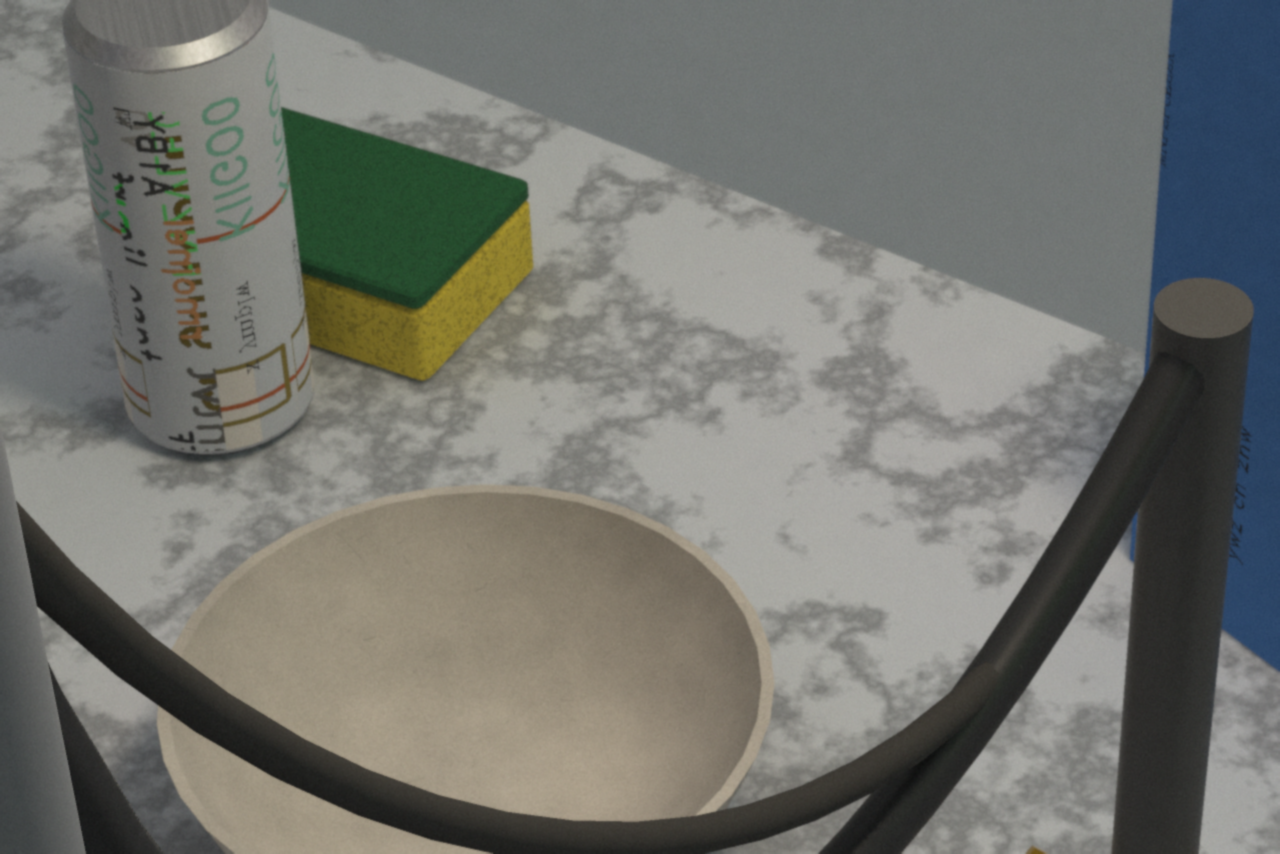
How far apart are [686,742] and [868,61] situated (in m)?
1.440

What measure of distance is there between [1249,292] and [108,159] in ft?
0.963

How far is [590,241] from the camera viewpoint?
1016 millimetres

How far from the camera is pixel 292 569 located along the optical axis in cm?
84.8

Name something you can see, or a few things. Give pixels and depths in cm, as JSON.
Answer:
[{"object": "can", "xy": [193, 217], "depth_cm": 88.9}]

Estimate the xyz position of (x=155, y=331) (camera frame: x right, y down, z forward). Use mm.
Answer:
(-130, -26, 915)

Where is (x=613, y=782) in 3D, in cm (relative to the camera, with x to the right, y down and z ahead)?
(-0.6, 8.7, 83.6)

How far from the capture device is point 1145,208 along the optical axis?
2093 millimetres

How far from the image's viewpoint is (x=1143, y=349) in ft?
6.516

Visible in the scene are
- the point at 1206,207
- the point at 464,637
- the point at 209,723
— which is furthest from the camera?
the point at 464,637

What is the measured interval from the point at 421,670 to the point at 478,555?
3.2cm

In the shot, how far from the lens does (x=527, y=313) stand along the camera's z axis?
3.249 feet

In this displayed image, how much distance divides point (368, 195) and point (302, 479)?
94 mm

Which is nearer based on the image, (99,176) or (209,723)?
(209,723)

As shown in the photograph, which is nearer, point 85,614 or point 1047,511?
point 85,614

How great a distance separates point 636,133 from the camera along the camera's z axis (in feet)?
7.131

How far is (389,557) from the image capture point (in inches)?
33.86

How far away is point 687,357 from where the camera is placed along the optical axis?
972mm
